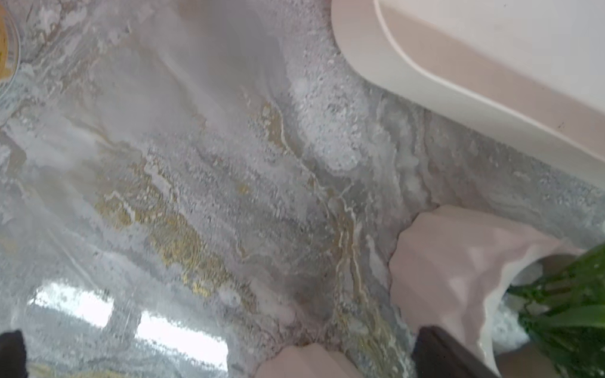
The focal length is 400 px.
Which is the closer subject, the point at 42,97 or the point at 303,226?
the point at 42,97

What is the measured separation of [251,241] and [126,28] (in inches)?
6.00

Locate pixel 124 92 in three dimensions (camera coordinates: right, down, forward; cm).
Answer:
(-11.1, -5.6, 23.1)

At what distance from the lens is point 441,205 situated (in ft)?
1.04

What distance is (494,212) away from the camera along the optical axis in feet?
1.08

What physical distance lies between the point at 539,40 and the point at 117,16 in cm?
29.8

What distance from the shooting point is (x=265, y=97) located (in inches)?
10.27

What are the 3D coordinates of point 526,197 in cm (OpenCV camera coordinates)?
(15.8, 0.2, 33.7)

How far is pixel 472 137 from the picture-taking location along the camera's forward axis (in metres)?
0.32

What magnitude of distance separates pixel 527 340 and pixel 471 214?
0.07 meters

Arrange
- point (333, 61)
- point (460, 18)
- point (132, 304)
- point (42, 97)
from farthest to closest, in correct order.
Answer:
point (460, 18)
point (333, 61)
point (132, 304)
point (42, 97)

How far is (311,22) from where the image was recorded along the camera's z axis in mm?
264

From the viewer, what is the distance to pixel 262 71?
25.8cm

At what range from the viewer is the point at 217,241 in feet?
0.87

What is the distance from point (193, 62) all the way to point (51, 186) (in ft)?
0.38

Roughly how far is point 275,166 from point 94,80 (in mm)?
128

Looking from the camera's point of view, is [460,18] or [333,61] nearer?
[333,61]

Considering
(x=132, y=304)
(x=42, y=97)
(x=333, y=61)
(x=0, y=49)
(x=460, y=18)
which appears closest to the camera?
(x=0, y=49)

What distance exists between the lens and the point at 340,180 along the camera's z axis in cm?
28.7

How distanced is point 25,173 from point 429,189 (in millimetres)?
270

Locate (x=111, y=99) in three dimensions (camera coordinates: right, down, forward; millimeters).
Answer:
(-119, -52, 229)

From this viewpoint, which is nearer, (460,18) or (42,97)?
(42,97)

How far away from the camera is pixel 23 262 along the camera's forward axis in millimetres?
226
